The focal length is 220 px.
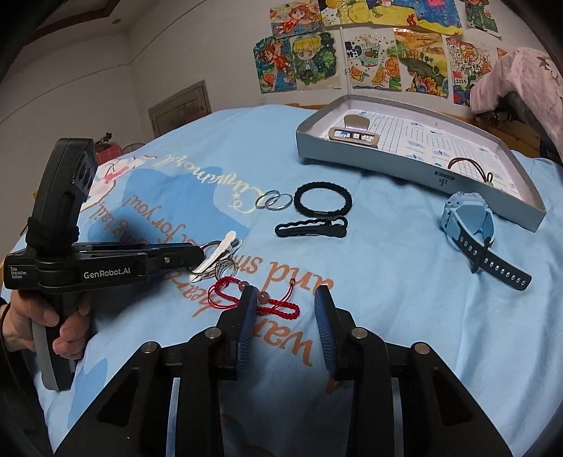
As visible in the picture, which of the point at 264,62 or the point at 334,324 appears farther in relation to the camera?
the point at 264,62

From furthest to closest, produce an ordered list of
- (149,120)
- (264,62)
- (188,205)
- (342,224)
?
(149,120)
(264,62)
(188,205)
(342,224)

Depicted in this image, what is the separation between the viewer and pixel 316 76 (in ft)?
3.04

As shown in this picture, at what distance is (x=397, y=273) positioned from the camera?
0.405 feet

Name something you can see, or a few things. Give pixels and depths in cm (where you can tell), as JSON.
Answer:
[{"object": "grey tray", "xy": [366, 158], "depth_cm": 21.8}, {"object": "red bracelet", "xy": [284, 314]}]

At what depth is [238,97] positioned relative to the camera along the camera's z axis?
1212mm

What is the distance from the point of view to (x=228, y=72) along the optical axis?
1.12 metres

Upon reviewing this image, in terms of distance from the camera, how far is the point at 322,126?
12.01 inches

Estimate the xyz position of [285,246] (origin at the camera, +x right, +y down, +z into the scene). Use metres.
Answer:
(0.002, 0.007, 0.162)

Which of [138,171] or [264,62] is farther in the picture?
[264,62]

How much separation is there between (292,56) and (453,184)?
1213 mm

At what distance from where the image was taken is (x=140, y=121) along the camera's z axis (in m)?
1.75

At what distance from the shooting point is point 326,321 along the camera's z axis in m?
0.09

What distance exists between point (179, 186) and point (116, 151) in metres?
2.02

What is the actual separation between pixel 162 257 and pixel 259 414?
4.68 inches

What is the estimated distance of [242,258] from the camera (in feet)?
0.53

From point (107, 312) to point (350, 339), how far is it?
16.6cm

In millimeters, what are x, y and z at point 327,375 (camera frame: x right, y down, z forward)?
(20, 62, 82)
